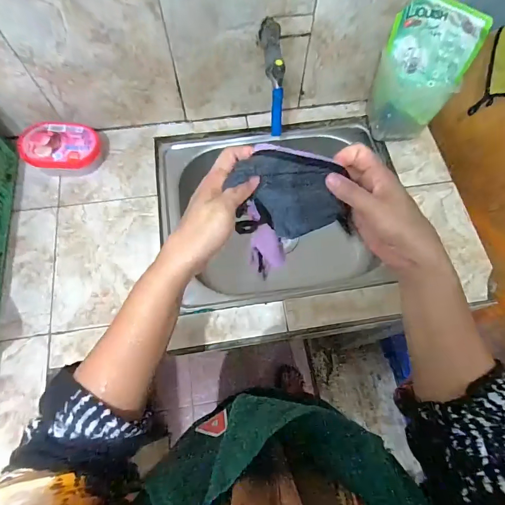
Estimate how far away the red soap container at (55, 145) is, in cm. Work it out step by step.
Endpoints: (16, 147), (106, 151)
Physical size ≈ 18.2 cm
Size in pixels = √((106 - 16)² + (151 - 147)²) = 90 px
Focal length ≈ 340 px
Distance from the camera = focal length · physical size / size in pixels = 340 · 18.2 / 90 = 68.8 cm
